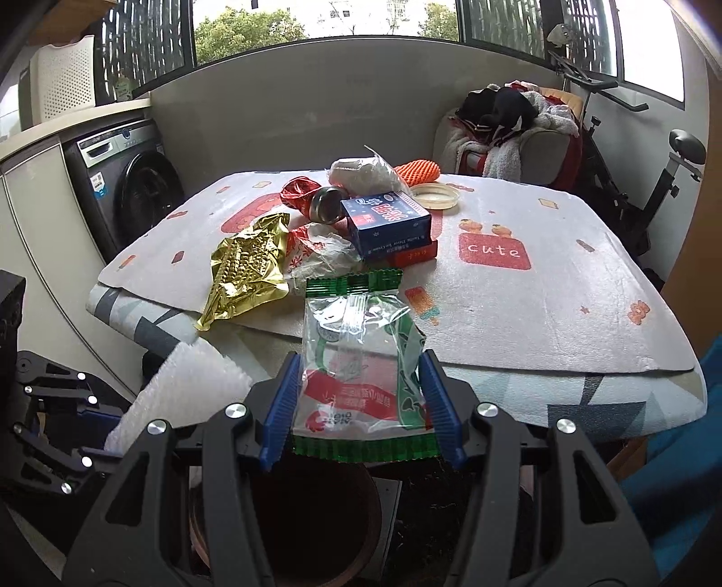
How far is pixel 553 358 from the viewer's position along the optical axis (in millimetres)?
192

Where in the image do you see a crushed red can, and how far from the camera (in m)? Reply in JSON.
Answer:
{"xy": [312, 201], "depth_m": 0.338}

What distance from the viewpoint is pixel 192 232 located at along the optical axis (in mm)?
453

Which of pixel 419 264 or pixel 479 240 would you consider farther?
pixel 479 240

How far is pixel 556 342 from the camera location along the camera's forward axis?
0.670 feet

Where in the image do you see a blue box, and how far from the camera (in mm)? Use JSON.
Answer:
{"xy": [388, 221], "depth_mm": 270}

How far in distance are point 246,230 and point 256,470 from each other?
0.287 meters

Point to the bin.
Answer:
[312, 528]

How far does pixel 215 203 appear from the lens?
0.556m

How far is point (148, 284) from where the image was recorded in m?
0.336

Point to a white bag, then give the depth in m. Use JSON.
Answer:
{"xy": [361, 174], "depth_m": 0.331}

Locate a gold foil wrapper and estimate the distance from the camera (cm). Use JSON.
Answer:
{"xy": [248, 267], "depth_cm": 26.7}

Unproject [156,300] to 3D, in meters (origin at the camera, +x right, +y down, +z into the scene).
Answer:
(-0.280, 0.015, 0.304)

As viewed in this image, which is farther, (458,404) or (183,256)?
(183,256)

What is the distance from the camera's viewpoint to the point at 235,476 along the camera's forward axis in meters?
0.051

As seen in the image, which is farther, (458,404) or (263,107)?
(263,107)

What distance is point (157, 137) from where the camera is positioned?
87.2 cm

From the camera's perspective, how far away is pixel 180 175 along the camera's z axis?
1075mm

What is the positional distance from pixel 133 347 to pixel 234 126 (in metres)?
1.021

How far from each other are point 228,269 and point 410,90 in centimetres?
126.6

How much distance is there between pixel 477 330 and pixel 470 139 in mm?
1102

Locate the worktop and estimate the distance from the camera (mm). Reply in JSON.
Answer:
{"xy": [519, 312], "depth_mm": 239}

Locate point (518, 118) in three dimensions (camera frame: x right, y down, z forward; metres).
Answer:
(0.561, -0.607, 0.735)
